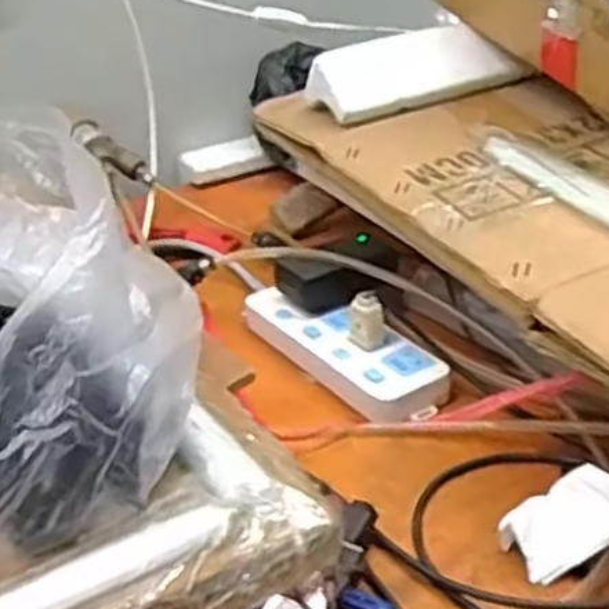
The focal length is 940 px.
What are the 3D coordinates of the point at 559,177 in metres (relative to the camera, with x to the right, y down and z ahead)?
(0.191, -0.095, 0.720)

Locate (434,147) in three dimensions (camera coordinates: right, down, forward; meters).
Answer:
(0.107, -0.131, 0.795)

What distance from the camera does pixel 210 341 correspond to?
0.619 metres

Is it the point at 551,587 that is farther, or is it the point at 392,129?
the point at 392,129

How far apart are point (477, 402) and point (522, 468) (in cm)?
6.7

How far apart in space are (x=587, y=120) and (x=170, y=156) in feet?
1.774

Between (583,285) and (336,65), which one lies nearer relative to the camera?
(583,285)

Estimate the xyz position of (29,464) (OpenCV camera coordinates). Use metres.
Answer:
(-0.118, 0.068, 0.398)

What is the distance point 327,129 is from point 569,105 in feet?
0.700

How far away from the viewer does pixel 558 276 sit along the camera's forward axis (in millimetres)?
632

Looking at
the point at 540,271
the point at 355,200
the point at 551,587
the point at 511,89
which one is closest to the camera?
the point at 551,587

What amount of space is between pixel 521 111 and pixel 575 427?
31.1cm

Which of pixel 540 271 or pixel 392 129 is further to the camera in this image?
pixel 392 129

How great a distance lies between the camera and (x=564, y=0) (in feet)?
2.454

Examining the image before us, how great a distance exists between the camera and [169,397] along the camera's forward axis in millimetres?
456

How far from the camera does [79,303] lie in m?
0.434

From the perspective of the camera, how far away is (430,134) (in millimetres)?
812

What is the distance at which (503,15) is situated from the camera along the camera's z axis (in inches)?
33.54

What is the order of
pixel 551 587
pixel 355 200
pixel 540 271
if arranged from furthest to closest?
pixel 355 200, pixel 540 271, pixel 551 587

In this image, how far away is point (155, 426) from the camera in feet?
1.484

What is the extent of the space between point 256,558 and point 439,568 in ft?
0.668

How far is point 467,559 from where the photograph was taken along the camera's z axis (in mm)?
597

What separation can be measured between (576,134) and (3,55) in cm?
60.6
